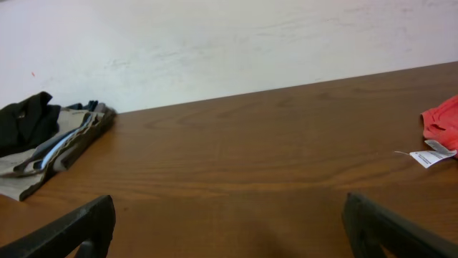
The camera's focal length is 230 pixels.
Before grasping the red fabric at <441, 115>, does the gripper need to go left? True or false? False.
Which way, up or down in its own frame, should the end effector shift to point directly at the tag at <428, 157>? Down.
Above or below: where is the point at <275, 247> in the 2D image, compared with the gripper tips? Below.
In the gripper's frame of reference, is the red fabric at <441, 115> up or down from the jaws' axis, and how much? Down: 5.4 cm.
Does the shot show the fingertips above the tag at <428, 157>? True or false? False.
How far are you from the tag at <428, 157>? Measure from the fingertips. 33.7 cm.
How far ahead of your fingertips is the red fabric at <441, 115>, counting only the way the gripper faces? 24.9 cm.
